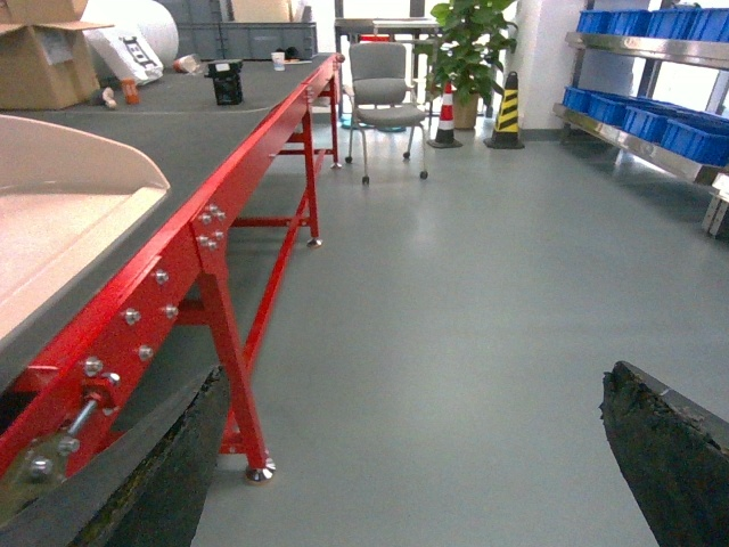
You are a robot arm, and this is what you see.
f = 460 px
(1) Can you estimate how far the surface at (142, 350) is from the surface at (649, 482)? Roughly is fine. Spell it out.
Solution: fifty-five centimetres
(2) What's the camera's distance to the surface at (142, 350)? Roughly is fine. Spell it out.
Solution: fifty-three centimetres
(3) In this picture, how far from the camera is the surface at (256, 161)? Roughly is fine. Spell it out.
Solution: one hundred thirteen centimetres
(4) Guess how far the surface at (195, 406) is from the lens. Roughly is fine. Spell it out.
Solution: eight centimetres
